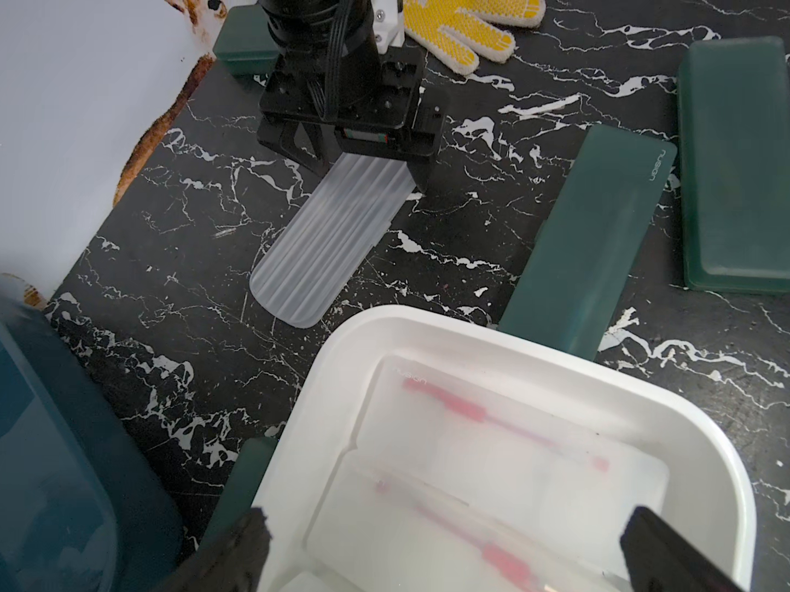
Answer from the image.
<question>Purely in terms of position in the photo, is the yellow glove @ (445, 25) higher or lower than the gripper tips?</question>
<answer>Higher.</answer>
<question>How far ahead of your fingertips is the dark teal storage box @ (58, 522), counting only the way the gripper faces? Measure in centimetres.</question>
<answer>14.6 centimetres.</answer>
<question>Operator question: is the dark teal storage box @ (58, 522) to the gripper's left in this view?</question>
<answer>Yes.</answer>
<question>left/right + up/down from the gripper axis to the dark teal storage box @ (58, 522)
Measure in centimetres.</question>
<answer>Left by 33.8 centimetres; down by 20.3 centimetres.</answer>
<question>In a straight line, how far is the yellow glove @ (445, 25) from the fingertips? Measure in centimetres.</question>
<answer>44.2 centimetres.</answer>
